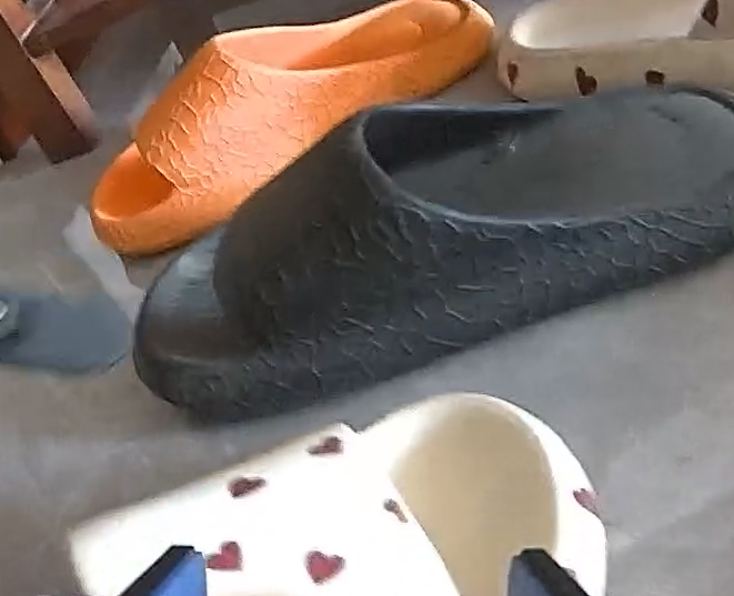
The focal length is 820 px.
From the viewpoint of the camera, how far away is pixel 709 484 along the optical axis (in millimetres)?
246

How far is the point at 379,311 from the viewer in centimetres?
30.3

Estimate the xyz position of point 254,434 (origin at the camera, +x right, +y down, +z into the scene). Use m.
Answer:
(-0.044, 0.053, 0.325)

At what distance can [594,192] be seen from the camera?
315 millimetres

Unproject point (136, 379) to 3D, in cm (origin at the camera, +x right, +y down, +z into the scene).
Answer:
(-10.4, 3.5, 36.7)

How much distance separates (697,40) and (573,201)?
0.106m

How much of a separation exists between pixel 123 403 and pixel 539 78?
246 millimetres

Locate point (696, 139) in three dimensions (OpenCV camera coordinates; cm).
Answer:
(13.2, -6.6, 31.6)

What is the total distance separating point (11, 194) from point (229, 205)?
0.233m

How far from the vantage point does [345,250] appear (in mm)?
297

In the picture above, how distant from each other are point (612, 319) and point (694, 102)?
0.107 m

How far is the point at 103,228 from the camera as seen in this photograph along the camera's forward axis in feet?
1.462

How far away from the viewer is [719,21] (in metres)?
0.326

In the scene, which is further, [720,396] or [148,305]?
[148,305]

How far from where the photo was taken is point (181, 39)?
635 mm

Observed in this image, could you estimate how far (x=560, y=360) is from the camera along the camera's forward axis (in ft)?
0.984

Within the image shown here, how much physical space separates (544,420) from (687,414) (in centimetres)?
5.0

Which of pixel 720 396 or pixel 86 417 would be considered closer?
pixel 720 396

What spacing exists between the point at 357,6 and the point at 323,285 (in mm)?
327

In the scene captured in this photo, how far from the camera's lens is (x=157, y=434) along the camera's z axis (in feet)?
1.110
